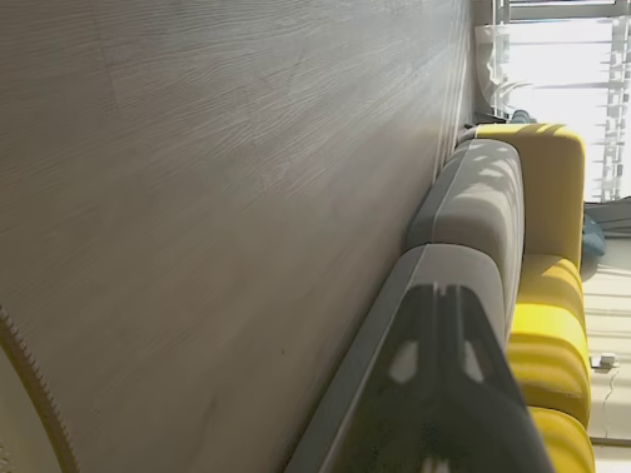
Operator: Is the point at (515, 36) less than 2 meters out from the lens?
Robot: no
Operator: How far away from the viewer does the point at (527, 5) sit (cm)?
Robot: ~352.6 centimeters
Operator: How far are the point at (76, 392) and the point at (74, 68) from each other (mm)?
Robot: ~344 millimeters
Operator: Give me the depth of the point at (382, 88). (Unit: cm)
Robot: ~181.1 centimeters
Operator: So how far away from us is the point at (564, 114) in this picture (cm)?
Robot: ~367.7 centimeters
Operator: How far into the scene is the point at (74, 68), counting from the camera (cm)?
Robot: ~70.8 centimeters
